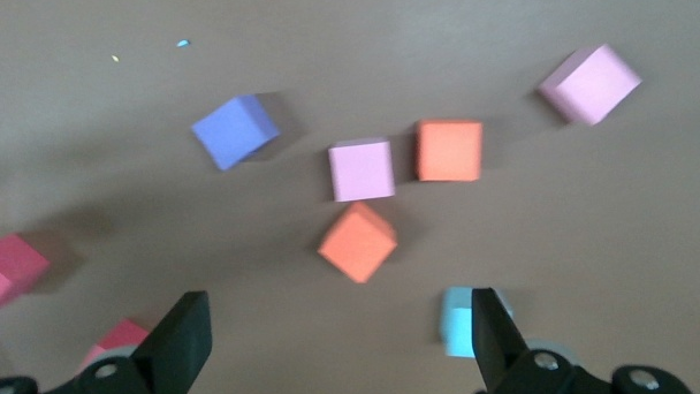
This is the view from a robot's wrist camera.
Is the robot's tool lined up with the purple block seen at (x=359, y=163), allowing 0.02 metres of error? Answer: yes
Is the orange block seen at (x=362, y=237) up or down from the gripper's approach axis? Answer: To aim directly at the orange block seen at (x=362, y=237), the end effector must shift, in its own frame, down.
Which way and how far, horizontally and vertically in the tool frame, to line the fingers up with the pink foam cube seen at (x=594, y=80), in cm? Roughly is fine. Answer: The alignment correction needed for the pink foam cube seen at (x=594, y=80) in gripper coordinates is 25 centimetres right and 8 centimetres up.
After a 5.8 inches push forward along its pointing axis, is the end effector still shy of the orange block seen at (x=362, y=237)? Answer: yes
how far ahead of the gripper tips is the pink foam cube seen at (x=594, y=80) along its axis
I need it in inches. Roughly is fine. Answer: Estimated 12 inches.
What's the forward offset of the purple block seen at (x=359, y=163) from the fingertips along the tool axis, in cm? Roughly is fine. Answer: The purple block seen at (x=359, y=163) is 32 centimetres ahead.
